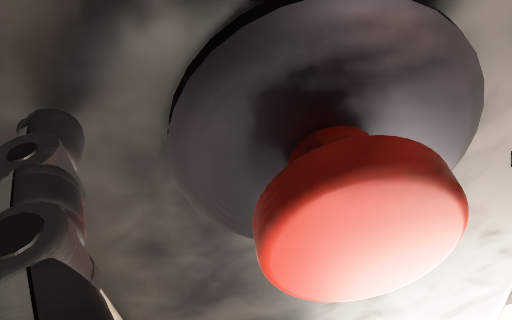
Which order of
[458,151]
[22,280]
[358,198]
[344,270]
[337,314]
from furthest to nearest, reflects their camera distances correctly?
[337,314] > [458,151] > [344,270] > [358,198] > [22,280]

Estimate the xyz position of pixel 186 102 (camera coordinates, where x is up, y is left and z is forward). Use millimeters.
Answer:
(19, 23, 148)

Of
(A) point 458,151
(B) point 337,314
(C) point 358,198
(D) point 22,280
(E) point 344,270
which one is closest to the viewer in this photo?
(D) point 22,280

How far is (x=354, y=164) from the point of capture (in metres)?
0.118

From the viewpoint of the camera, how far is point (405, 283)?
6.06 inches

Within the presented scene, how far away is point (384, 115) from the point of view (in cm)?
15.7

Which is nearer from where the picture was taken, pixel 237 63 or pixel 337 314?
pixel 237 63

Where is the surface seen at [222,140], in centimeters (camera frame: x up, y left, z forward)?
(0.7, 1.2, 15.5)

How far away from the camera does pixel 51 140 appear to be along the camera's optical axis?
0.122 m

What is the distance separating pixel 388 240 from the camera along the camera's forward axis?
135 mm

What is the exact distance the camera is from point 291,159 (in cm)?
16.1

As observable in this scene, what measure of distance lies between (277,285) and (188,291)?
110mm

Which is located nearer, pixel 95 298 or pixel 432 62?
pixel 95 298

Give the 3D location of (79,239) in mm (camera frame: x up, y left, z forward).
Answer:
(-18, 40, 103)

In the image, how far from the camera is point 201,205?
17.9 cm

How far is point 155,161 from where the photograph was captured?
17.7 centimetres

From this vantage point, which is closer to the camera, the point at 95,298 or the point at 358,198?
the point at 95,298

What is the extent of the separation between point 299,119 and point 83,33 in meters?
0.074

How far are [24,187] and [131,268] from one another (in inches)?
4.95

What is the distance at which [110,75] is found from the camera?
0.488 ft

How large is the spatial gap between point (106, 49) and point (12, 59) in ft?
0.095

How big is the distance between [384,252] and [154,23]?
0.329 feet

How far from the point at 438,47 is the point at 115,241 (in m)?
0.156
